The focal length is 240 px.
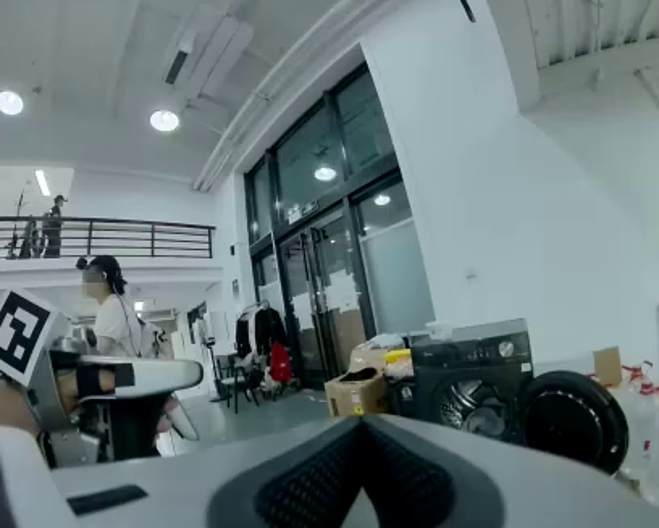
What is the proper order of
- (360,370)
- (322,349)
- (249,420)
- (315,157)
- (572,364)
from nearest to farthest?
1. (572,364)
2. (360,370)
3. (249,420)
4. (322,349)
5. (315,157)

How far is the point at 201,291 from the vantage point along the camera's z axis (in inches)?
215.13

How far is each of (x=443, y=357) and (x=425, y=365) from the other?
0.363 feet

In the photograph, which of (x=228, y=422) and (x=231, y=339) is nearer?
(x=228, y=422)

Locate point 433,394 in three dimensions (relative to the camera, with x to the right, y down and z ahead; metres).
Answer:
(0.523, 0.662, 1.050)

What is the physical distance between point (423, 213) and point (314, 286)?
6.341 feet

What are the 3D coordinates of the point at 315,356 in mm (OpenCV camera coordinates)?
(-224, 1361, 3452)

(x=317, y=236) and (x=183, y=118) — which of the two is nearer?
(x=317, y=236)

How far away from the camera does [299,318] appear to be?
148.29 inches

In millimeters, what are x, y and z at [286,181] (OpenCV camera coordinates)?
(-775, -1477, 4332)

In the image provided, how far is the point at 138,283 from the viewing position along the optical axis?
4350 millimetres

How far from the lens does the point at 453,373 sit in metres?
0.99

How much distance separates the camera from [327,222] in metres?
3.41

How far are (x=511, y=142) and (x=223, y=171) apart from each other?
5.47 meters

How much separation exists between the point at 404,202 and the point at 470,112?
1151 mm

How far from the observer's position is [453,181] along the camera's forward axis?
187.5 centimetres

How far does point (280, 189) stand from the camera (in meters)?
4.46

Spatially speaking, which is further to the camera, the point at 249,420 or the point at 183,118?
the point at 183,118

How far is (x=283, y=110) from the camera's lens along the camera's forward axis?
3.87 meters

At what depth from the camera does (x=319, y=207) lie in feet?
11.26

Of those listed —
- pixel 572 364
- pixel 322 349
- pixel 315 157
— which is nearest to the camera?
pixel 572 364

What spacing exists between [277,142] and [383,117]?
239.0 cm

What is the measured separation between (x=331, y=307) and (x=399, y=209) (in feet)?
5.12
